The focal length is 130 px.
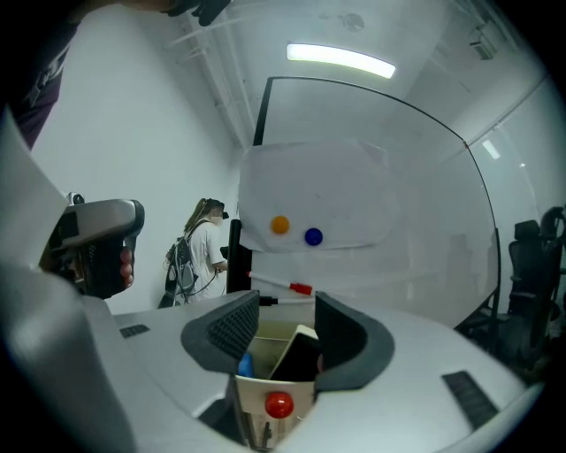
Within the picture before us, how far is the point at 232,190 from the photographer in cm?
277.7

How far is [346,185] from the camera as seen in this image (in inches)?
8.97

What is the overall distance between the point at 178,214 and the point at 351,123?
201.3 cm

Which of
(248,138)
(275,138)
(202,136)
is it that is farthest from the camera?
(248,138)

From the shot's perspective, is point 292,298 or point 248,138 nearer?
point 292,298

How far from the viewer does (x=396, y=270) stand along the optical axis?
201mm

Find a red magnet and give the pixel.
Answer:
(280,406)

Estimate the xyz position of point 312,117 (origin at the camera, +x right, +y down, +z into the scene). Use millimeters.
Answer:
(73, -282, 286)

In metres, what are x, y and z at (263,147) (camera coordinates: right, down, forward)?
(-0.044, -0.163, 0.251)

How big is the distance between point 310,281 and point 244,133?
330.7 cm

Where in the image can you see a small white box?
(266, 390)

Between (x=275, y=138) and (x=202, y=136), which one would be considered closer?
(x=275, y=138)

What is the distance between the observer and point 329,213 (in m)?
0.225

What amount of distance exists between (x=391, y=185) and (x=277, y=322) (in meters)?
0.329

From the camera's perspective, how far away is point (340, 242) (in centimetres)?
21.6

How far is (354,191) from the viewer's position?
0.738 feet

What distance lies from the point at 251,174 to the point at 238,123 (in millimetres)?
2896

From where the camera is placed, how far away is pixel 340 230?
21.9 cm

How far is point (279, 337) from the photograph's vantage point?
0.605 feet
